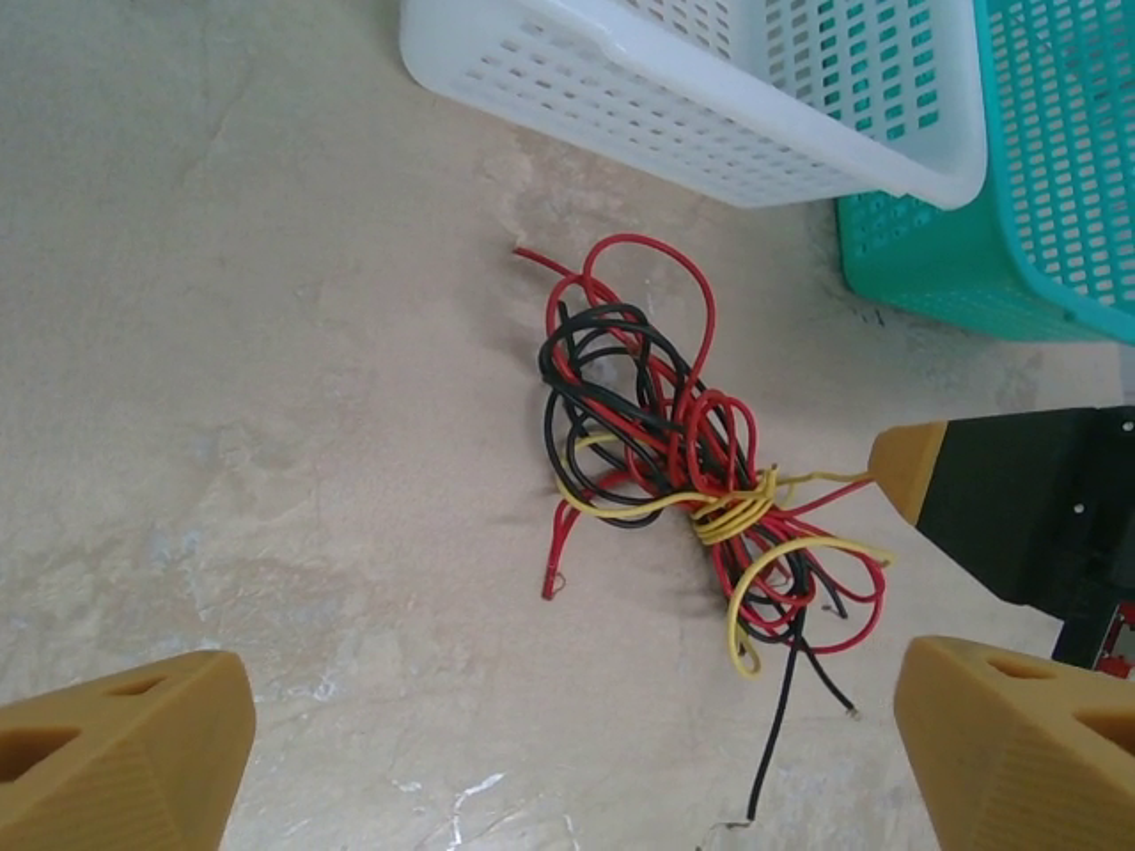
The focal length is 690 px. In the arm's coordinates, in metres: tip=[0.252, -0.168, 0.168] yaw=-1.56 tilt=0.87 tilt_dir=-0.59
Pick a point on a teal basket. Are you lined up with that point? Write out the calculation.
Teal basket: at (944, 266)
Going straight down, the gripper lands at: (294, 619)
Error right in the image ≈ 0.275 m
Error up in the image ≈ 0.167 m
Image right, in the arm's axes = (cos(yaw), sin(yaw)) = (cos(-1.56), sin(-1.56)) = (0.011, -1.000)
Image up, in the arm's axes = (-sin(yaw), cos(yaw)) = (1.000, 0.011)
Move = error right · image right + error up · image up = 0.275 · (0.011, -1.000) + 0.167 · (1.000, 0.011) = (0.170, -0.273) m
Target = tip + move = (0.252, -0.168) + (0.170, -0.273) = (0.422, -0.441) m
Distance to move = √(0.170² + (-0.273)²) = 0.322 m
Lined up (within 0.02 m)? 0.322 ≥ 0.02, so no
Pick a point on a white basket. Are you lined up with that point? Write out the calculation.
White basket: at (751, 101)
Going straight down, the gripper lands at: (294, 619)
Error right in the image ≈ 0.095 m
Error up in the image ≈ 0.159 m
Image right, in the arm's axes = (cos(yaw), sin(yaw)) = (cos(-1.56), sin(-1.56)) = (0.011, -1.000)
Image up, in the arm's axes = (-sin(yaw), cos(yaw)) = (1.000, 0.011)
Move = error right · image right + error up · image up = 0.095 · (0.011, -1.000) + 0.159 · (1.000, 0.011) = (0.160, -0.093) m
Target = tip + move = (0.252, -0.168) + (0.160, -0.093) = (0.412, -0.261) m
Distance to move = √(0.160² + (-0.093)²) = 0.185 m
Lined up (within 0.02 m)? 0.185 ≥ 0.02, so no
